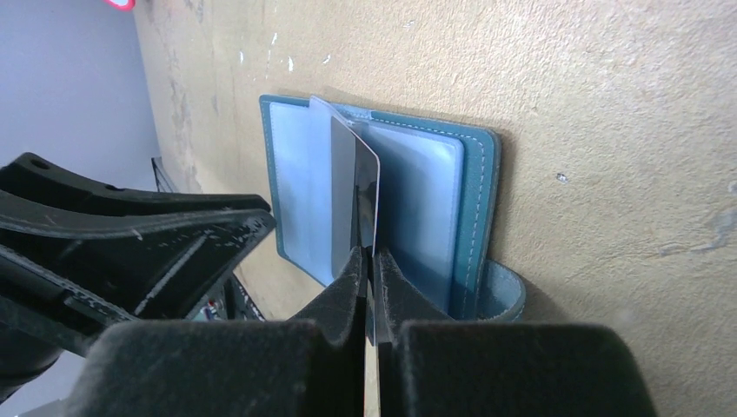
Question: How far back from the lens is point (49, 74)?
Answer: 21 inches, roughly.

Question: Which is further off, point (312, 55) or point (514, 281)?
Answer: Point (312, 55) lies farther out.

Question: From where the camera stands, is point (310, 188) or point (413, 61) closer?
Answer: It looks like point (413, 61) is nearer.

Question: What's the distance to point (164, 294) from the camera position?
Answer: Depth: 8 inches.

